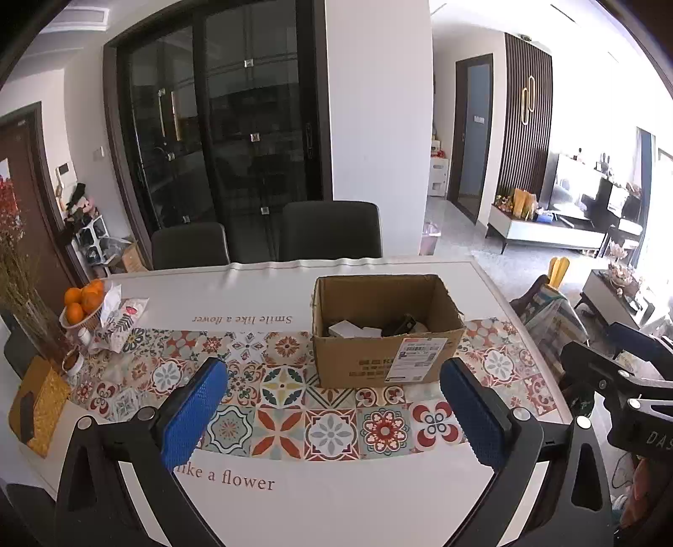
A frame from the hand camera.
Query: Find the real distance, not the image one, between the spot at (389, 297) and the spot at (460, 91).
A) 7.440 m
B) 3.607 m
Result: B
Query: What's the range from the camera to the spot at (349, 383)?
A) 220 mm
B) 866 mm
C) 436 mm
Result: C
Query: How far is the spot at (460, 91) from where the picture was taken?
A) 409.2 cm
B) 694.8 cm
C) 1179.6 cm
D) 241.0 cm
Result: D
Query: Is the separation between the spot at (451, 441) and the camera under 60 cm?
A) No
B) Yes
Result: B
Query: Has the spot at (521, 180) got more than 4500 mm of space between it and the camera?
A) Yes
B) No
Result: B
